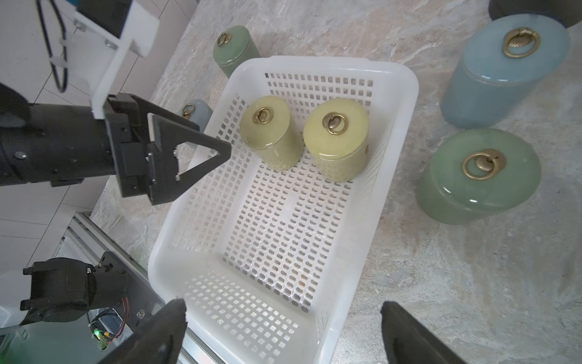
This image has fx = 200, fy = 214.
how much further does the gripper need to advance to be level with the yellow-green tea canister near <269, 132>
230 mm

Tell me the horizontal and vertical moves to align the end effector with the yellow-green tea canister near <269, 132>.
21 mm left / 28 mm up

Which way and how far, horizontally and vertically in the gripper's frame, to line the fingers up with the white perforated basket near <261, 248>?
39 mm left / 154 mm down

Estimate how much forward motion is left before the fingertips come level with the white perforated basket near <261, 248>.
213 mm

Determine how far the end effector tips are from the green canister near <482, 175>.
216 mm

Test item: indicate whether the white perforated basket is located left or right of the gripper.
left

